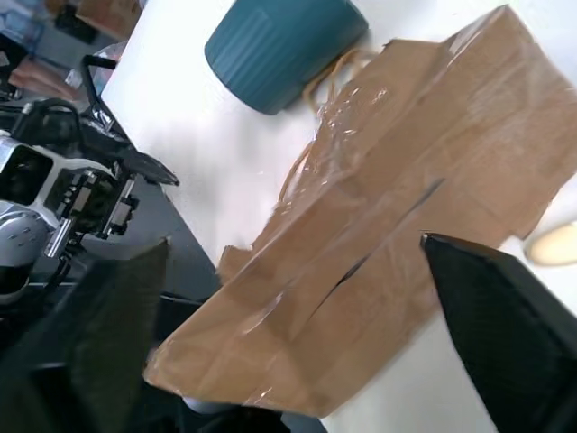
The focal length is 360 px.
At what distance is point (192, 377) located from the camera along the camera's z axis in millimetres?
154

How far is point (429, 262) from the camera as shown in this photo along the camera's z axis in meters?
0.102

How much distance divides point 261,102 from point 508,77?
0.558 feet

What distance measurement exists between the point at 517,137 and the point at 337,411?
0.183 m

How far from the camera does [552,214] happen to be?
0.172 m

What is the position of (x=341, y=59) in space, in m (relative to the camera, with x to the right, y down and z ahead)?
(0.044, -0.119, 0.271)

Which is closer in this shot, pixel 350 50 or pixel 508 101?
pixel 508 101

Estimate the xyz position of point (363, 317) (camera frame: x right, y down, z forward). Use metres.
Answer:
(0.041, 0.052, 0.181)

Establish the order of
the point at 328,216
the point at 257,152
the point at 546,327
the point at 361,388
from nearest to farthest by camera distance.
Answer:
1. the point at 546,327
2. the point at 328,216
3. the point at 361,388
4. the point at 257,152

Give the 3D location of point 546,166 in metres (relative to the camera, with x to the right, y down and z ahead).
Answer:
(0.125, -0.023, 0.167)

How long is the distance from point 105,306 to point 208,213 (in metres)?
0.298

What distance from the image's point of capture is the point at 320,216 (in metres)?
0.148

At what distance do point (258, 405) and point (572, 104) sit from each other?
205 millimetres

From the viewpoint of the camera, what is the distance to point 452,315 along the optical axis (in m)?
0.087

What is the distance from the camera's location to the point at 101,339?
6.1 cm

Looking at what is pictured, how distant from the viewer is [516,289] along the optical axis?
0.066 m

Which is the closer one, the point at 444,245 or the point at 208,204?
the point at 444,245

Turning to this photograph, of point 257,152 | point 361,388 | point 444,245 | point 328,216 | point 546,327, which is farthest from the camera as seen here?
point 257,152

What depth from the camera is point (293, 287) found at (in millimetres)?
159

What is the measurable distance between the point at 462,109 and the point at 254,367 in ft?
0.485

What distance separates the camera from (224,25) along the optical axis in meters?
0.259

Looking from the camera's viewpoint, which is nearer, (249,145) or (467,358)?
(467,358)
